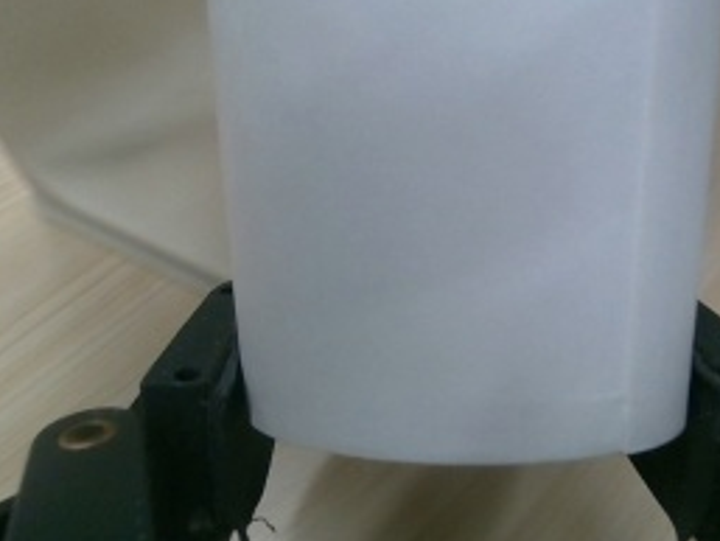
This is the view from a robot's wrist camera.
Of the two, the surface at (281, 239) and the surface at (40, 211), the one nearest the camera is the surface at (281, 239).
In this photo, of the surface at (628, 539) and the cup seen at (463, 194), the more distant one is the surface at (628, 539).
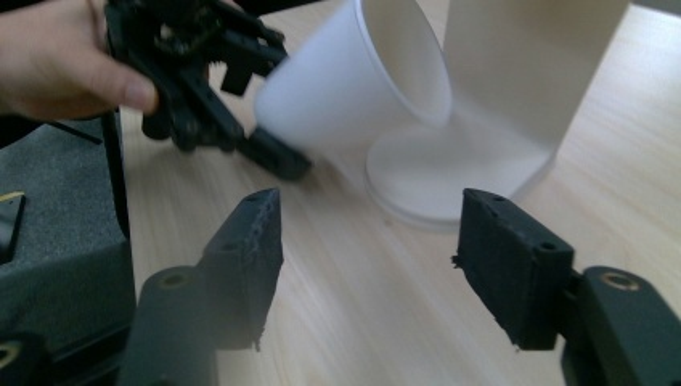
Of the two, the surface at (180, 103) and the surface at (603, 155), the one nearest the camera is the surface at (180, 103).
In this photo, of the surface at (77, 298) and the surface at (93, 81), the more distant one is the surface at (77, 298).
